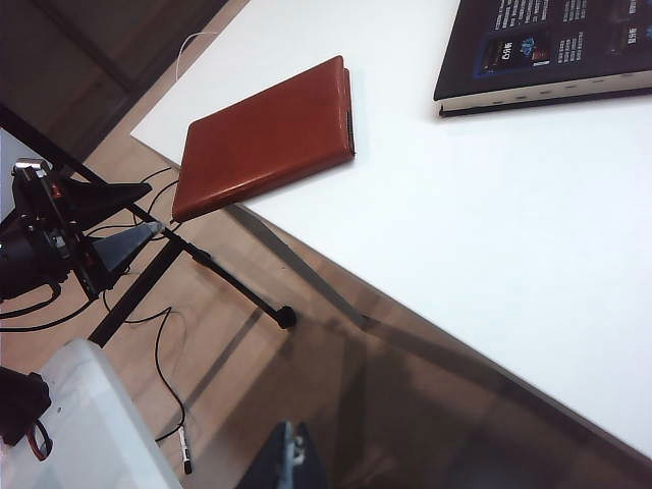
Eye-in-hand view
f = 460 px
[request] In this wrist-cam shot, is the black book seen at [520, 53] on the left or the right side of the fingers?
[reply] Right
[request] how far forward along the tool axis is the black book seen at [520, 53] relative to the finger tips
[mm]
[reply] Around 360mm
